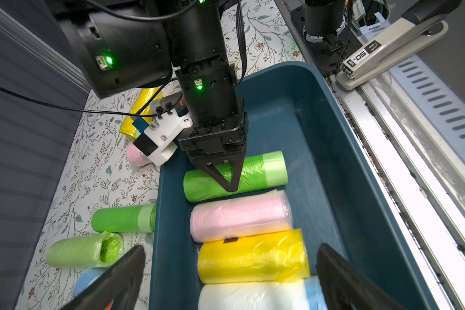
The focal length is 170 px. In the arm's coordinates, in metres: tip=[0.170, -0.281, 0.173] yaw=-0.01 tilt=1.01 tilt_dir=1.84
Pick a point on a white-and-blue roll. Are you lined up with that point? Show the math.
White-and-blue roll: at (252, 295)
Going straight down, the gripper lands at: (271, 251)
Error right in the picture ≈ -0.025 m
Error up in the picture ≈ -0.037 m
Picture right, in the arm's axes = (cos(yaw), sin(yaw)) = (cos(-0.01), sin(-0.01)) = (1.000, -0.010)
Picture up, in the arm's axes = (-sin(yaw), cos(yaw)) = (0.010, 1.000)
Move = error right · picture right + error up · picture up = -0.025 · (1.000, -0.010) + (-0.037) · (0.010, 1.000) = (-0.025, -0.037) m
Target = tip + move = (0.170, -0.281) + (-0.025, -0.037) = (0.145, -0.318) m
Length of the move = √((-0.025)² + (-0.037)²) = 0.045 m
Lined up (within 0.02 m)? 0.045 ≥ 0.02, so no
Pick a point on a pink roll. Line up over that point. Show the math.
Pink roll: at (239, 215)
Going straight down, the gripper lands at: (271, 251)
Error right in the picture ≈ -0.032 m
Error up in the picture ≈ 0.037 m
Picture right, in the arm's axes = (cos(yaw), sin(yaw)) = (cos(-0.01), sin(-0.01)) = (1.000, -0.010)
Picture up, in the arm's axes = (-sin(yaw), cos(yaw)) = (0.010, 1.000)
Move = error right · picture right + error up · picture up = -0.032 · (1.000, -0.010) + 0.037 · (0.010, 1.000) = (-0.032, 0.037) m
Target = tip + move = (0.170, -0.281) + (-0.032, 0.037) = (0.138, -0.244) m
Length of the move = √((-0.032)² + 0.037²) = 0.049 m
Already lined up (within 0.02 m)? 0.049 ≥ 0.02, so no
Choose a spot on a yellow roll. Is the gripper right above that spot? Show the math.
Yellow roll: at (252, 257)
Going straight down, the gripper lands at: (271, 251)
Error right in the picture ≈ -0.021 m
Error up in the picture ≈ -0.005 m
Picture right, in the arm's axes = (cos(yaw), sin(yaw)) = (cos(-0.01), sin(-0.01)) = (1.000, -0.010)
Picture up, in the arm's axes = (-sin(yaw), cos(yaw)) = (0.010, 1.000)
Move = error right · picture right + error up · picture up = -0.021 · (1.000, -0.010) + (-0.005) · (0.010, 1.000) = (-0.021, -0.005) m
Target = tip + move = (0.170, -0.281) + (-0.021, -0.005) = (0.149, -0.286) m
Length of the move = √((-0.021)² + (-0.005)²) = 0.022 m
Lined up (within 0.02 m)? 0.022 ≥ 0.02, so no
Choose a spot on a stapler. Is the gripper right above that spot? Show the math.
Stapler: at (389, 45)
Going straight down, the gripper lands at: (271, 251)
Error right in the picture ≈ 0.181 m
Error up in the picture ≈ 0.227 m
Picture right, in the arm's axes = (cos(yaw), sin(yaw)) = (cos(-0.01), sin(-0.01)) = (1.000, -0.010)
Picture up, in the arm's axes = (-sin(yaw), cos(yaw)) = (0.010, 1.000)
Move = error right · picture right + error up · picture up = 0.181 · (1.000, -0.010) + 0.227 · (0.010, 1.000) = (0.183, 0.225) m
Target = tip + move = (0.170, -0.281) + (0.183, 0.225) = (0.353, -0.056) m
Length of the move = √(0.183² + 0.225²) = 0.290 m
Lined up (within 0.02 m)? 0.290 ≥ 0.02, so no
